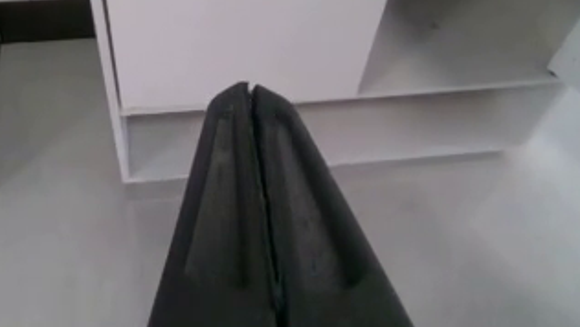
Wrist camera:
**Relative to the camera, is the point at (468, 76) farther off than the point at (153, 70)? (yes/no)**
yes

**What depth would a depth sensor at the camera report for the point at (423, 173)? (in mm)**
I'd say 751 mm.

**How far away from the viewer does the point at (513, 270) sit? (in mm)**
Its depth is about 700 mm.

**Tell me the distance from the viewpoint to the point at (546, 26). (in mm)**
I'd estimate 672 mm.

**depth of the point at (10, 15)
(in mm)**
I'd estimate 733 mm.

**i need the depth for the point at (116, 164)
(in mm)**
The point at (116, 164) sits about 688 mm away.

